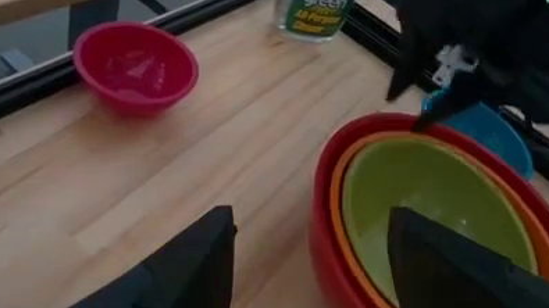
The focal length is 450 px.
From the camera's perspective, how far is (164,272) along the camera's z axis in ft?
0.23

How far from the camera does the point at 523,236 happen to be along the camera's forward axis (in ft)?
1.25

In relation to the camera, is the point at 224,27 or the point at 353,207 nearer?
the point at 353,207

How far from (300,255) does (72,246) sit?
0.20 m

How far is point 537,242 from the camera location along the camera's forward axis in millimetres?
387

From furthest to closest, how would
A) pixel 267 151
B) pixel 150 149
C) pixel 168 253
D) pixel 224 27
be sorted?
pixel 224 27
pixel 267 151
pixel 150 149
pixel 168 253

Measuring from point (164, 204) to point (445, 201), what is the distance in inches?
10.39

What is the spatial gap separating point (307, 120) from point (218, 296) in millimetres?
467

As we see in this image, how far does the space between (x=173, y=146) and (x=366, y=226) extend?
0.661 ft

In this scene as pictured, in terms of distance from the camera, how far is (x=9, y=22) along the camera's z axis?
45.6 centimetres

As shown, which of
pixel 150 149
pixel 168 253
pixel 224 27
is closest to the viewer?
pixel 168 253

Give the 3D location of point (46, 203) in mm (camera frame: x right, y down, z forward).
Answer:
(-184, 40, 365)

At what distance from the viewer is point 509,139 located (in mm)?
575

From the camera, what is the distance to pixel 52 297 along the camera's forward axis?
32.2 centimetres

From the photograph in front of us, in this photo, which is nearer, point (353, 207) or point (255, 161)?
point (353, 207)

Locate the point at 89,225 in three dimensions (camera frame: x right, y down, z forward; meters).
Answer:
(-0.150, 0.058, 0.366)

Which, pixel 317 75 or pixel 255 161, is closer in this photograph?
pixel 255 161

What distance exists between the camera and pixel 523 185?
422mm

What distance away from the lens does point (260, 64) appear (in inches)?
22.85

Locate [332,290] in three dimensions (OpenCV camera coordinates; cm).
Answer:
(4.0, 9.3, 30.4)

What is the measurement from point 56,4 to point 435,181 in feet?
1.44

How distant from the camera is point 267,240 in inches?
16.40

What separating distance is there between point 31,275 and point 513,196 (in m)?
0.41
